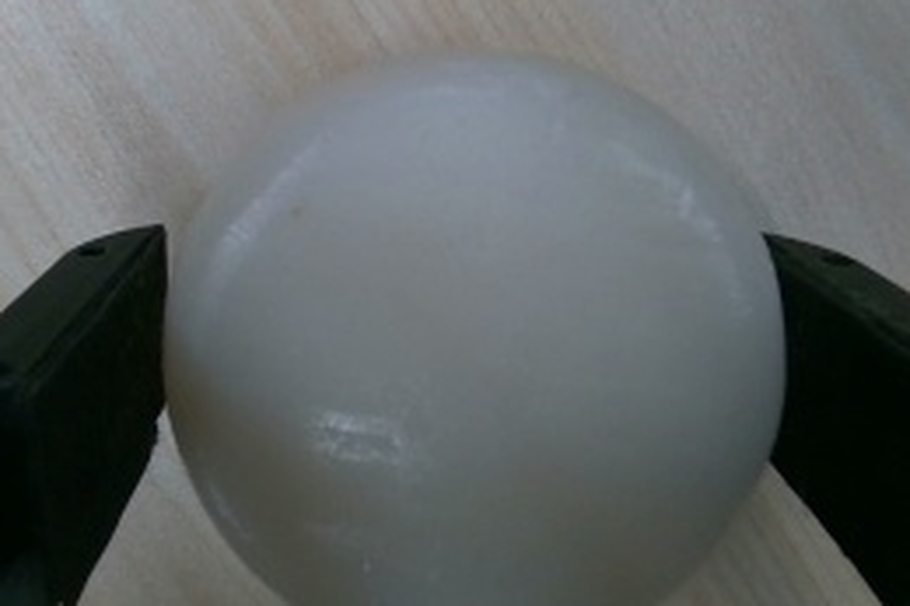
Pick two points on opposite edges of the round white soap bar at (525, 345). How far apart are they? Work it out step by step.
Real span: about 6.1 cm
Edge pixels: (169, 345), (782, 345)
Span in the image = 782 - 169 = 613 px
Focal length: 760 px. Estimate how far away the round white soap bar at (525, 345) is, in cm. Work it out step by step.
Depth = focal length * real span / span in the image = 760 * 6.1 / 613 = 7.6 cm
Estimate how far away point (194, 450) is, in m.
0.077
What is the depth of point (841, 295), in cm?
7.5
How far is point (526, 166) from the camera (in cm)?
7.1
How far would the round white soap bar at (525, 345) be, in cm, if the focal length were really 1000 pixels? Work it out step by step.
Depth = focal length * real span / span in the image = 1000 * 6.1 / 613 = 10.0 cm
